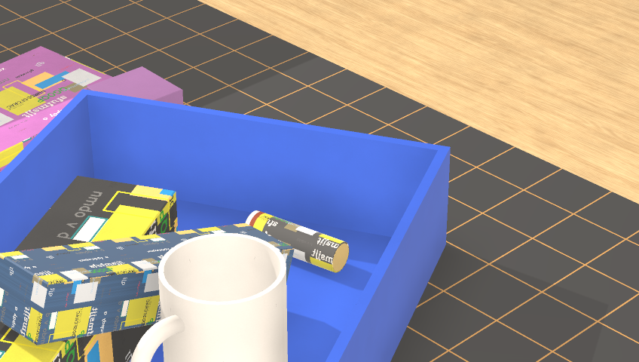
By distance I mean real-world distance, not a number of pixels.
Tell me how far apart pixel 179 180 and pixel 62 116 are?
9.4cm

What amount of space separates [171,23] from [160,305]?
53.4 cm

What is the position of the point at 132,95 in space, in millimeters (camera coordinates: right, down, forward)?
(-134, -61, 1123)

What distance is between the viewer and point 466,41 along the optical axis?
9.798 ft

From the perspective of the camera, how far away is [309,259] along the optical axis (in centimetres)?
101.1

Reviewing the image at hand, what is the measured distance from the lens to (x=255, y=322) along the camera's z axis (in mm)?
831

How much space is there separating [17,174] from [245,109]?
0.858 feet

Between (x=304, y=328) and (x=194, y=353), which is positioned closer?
(x=194, y=353)

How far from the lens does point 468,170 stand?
1.129m

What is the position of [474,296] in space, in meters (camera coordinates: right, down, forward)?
(0.098, 0.073, 0.995)

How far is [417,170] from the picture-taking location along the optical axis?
1016 mm

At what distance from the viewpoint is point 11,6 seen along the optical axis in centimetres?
137.3

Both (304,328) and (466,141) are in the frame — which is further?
(466,141)

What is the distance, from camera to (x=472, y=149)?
1155mm

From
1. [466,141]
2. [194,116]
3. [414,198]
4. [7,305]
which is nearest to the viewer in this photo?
[7,305]

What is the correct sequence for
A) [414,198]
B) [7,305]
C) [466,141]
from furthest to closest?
[466,141] → [414,198] → [7,305]

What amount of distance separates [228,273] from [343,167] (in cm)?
17.1

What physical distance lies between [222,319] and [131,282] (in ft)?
0.207

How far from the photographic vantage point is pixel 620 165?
258.3cm

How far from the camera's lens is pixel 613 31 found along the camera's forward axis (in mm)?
3022

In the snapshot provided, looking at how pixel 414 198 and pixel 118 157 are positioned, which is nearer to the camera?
pixel 414 198

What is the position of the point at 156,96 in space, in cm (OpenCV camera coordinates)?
(-11.7, -6.0, 112.1)

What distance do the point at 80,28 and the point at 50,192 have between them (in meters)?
0.327
